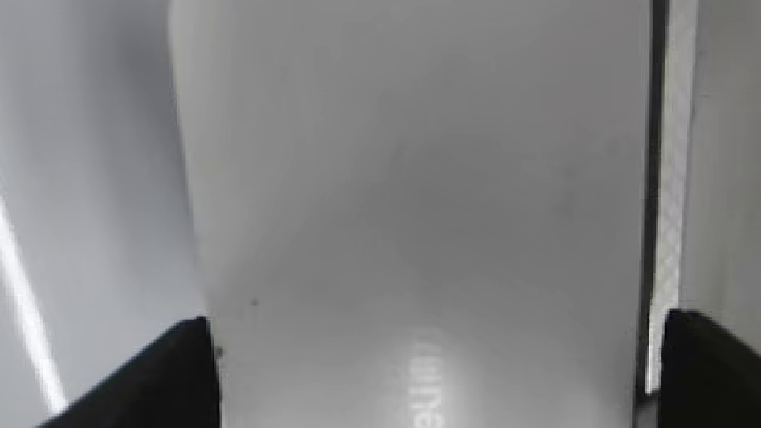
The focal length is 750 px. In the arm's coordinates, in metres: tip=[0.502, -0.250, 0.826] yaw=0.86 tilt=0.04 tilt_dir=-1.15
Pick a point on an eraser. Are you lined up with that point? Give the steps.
Eraser: pixel (433, 359)
Going straight down, the gripper lands at: (436, 365)
Offset right in the image ~ 0.000 m
Offset up in the image ~ 0.005 m
Image right, in the arm's axes = (cos(yaw), sin(yaw)) = (cos(0.86), sin(0.86)) = (0.652, 0.758)
Image up, in the arm's axes = (-sin(yaw), cos(yaw)) = (-0.758, 0.652)
Move = offset right * image right + offset up * image up = 0.000 * (0.652, 0.758) + 0.005 * (-0.758, 0.652) = (-0.004, 0.003) m
Target = tip + move = (0.502, -0.250) + (-0.004, 0.003) = (0.498, -0.247) m
Distance to move = sqrt((-0.004)**2 + 0.003**2) = 0.005 m
Lined up (within 0.02 m)? 0.005 < 0.02, so yes
